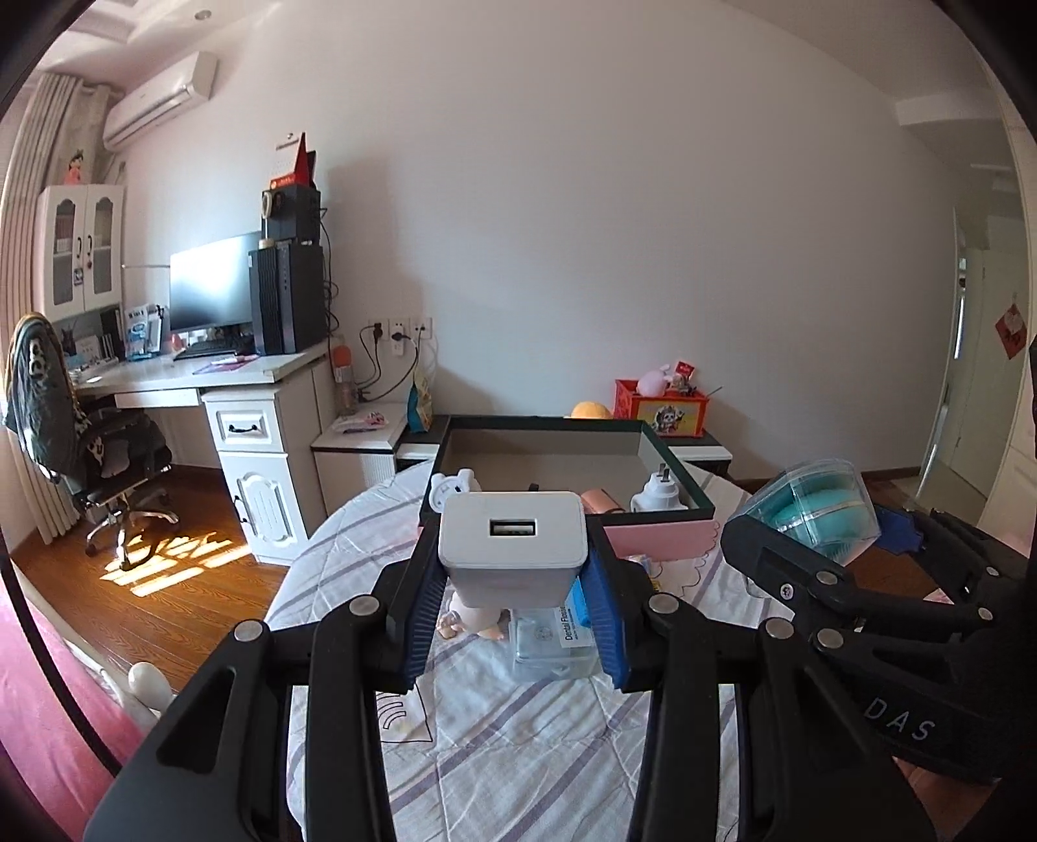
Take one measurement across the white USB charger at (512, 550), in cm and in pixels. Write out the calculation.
Actual span ~ 3.8 cm
Edge pixels: (438, 551), (588, 550)
Span in pixels = sqrt((588 - 438)**2 + (551 - 550)**2) = 150 px
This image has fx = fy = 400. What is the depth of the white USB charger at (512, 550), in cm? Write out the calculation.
Depth = focal length * actual span / span in pixels = 400 * 3.8 / 150 = 10.1 cm
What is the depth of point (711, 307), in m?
1.456
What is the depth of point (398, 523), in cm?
40.4
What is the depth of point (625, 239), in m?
1.367
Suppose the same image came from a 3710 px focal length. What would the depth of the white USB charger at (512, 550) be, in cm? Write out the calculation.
Depth = focal length * actual span / span in pixels = 3710 * 3.8 / 150 = 94.0 cm
